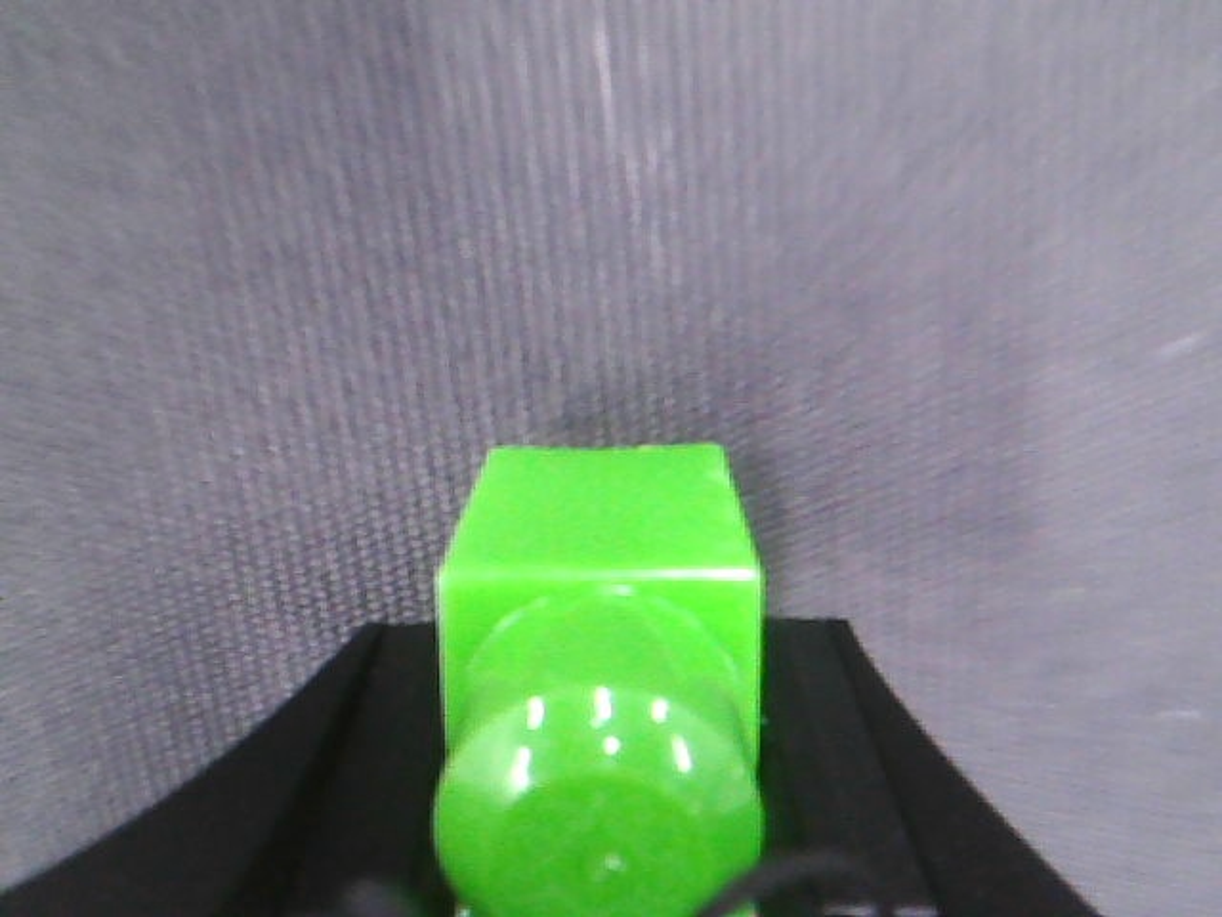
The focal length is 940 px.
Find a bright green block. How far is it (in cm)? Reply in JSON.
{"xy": [600, 583], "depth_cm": 8.6}
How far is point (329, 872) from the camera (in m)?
0.071
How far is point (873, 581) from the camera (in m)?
0.143
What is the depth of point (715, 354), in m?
0.137
